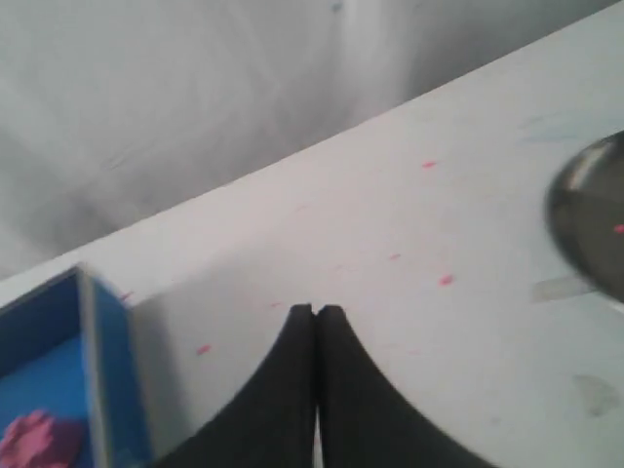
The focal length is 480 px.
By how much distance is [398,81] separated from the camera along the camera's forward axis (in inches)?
30.22

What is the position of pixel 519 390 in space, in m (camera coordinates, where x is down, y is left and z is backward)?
(0.134, -0.156, -0.363)

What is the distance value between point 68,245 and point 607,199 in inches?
30.23

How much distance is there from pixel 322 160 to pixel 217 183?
0.211 m

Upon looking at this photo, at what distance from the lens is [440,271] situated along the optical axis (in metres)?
0.466

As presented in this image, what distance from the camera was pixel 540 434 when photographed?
33.8 cm

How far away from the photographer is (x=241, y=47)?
2.225ft

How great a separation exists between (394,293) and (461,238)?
9.2cm

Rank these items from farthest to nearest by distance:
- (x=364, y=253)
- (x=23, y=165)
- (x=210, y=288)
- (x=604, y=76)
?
(x=23, y=165)
(x=604, y=76)
(x=210, y=288)
(x=364, y=253)

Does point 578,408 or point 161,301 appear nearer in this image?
point 578,408

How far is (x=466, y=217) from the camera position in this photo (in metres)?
0.506

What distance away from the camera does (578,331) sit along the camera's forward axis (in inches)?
15.04

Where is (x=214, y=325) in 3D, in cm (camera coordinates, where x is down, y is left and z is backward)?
(12.0, 10.3, -51.3)

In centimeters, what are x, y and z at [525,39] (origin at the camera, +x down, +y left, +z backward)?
(-27.8, -34.5, -78.1)

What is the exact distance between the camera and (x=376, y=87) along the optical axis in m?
0.765

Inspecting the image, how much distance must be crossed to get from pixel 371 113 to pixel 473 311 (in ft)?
1.461

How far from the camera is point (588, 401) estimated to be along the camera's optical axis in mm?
343

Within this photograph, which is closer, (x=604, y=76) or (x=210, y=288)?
(x=210, y=288)

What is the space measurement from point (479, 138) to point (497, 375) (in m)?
0.316

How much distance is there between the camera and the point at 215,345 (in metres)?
0.490

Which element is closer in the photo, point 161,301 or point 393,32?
point 161,301

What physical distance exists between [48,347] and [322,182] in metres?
0.381

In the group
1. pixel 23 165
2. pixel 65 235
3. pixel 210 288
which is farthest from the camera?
pixel 65 235
